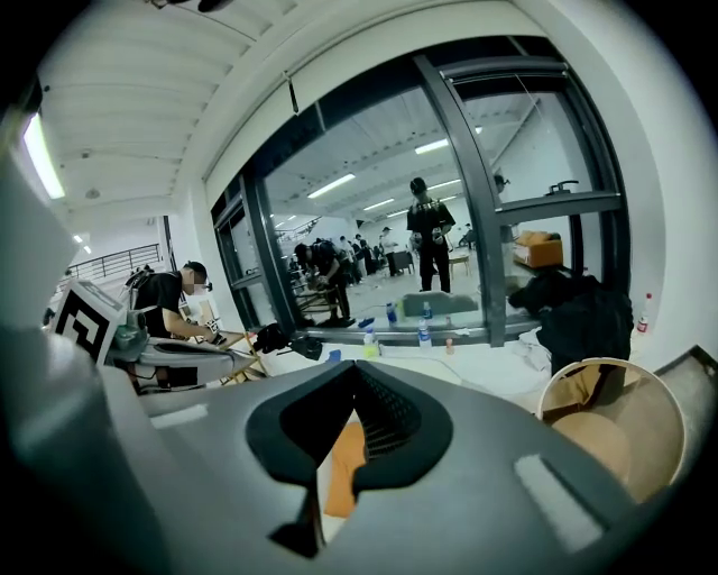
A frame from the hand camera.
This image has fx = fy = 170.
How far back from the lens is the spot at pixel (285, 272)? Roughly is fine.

Estimated at 1.6 metres.

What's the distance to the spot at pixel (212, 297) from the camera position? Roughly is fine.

1.7 metres from the camera.

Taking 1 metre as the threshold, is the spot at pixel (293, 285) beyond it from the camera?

yes

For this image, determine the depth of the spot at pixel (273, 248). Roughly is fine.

Estimated at 1.5 metres.

